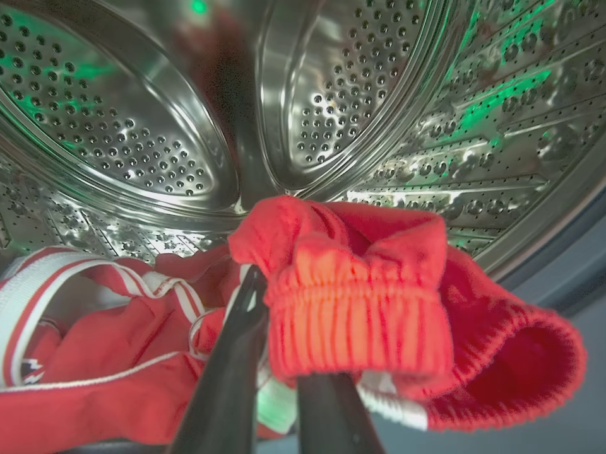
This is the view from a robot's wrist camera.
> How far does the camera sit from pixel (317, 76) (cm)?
Pixel (317, 76) sits about 35.0 cm away.
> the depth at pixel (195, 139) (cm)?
The camera is 37.6 cm from pixel (195, 139).
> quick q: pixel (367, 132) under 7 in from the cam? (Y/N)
N
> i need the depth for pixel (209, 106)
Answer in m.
Approximately 0.355 m.
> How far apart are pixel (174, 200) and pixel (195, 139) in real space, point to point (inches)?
My estimate is 3.5 in.
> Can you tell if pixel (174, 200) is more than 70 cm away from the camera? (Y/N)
N
